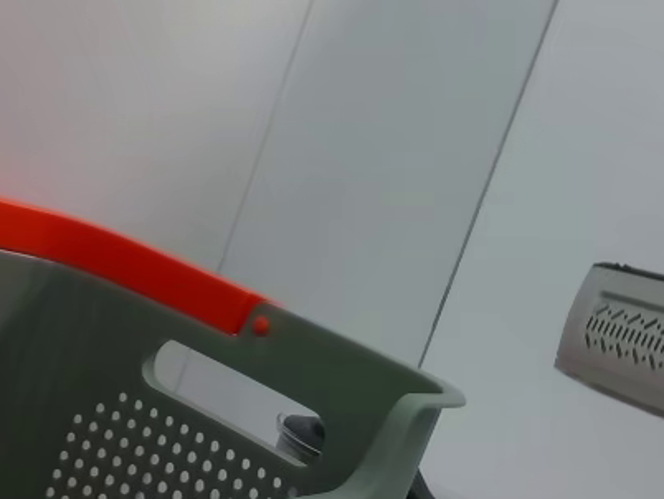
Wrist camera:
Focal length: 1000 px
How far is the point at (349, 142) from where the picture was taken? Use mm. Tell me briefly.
In this image, the depth of the point at (349, 142) is roughly 746mm.
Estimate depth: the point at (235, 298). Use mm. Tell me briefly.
The point at (235, 298) lies at roughly 487mm from the camera.
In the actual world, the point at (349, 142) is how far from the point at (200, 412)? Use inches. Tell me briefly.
A string stretched from the point at (349, 142) to the point at (200, 412) would measure 12in.
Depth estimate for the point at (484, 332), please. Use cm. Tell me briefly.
Along the camera's viewing axis, the point at (484, 332) is 97cm out.
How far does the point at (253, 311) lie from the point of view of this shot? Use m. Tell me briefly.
The point at (253, 311) sits 0.48m from the camera.
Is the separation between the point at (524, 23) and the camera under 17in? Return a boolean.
False
